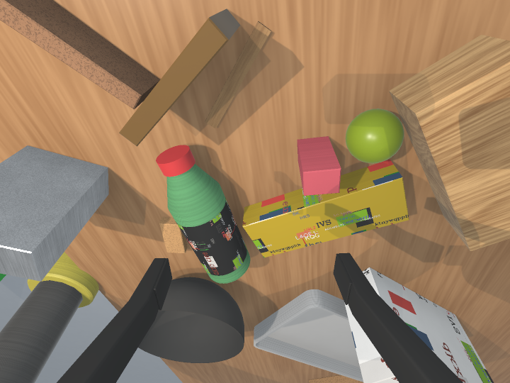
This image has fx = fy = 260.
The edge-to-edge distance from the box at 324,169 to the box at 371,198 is 2.4 centimetres.
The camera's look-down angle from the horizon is 52 deg.
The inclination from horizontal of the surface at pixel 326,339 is 0 deg.
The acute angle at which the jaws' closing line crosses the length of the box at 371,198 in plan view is 24 deg.
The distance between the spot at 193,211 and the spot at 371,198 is 16.0 centimetres.
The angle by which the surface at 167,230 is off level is 0 deg.
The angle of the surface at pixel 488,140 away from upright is 90 deg.
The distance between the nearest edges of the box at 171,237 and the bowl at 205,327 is 3.6 centimetres.
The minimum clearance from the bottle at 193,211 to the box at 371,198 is 0.8 centimetres.
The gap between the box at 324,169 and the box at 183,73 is 9.7 centimetres.
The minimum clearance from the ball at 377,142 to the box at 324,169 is 1.1 centimetres.
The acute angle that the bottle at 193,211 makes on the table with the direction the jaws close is 76 deg.
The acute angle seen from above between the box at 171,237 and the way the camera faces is 1 deg.
